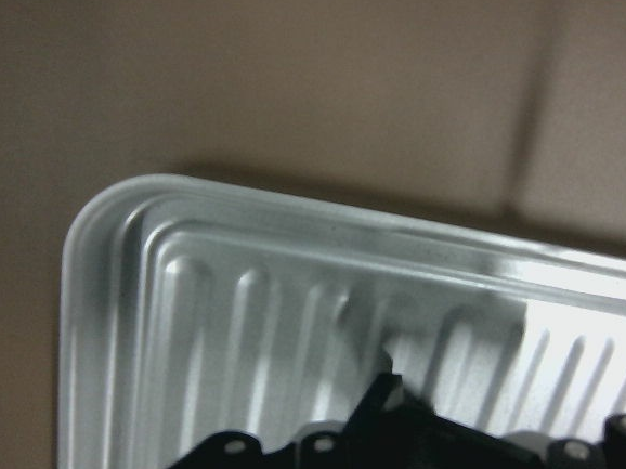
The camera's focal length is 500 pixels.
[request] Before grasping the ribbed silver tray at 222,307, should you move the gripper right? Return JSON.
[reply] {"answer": false}
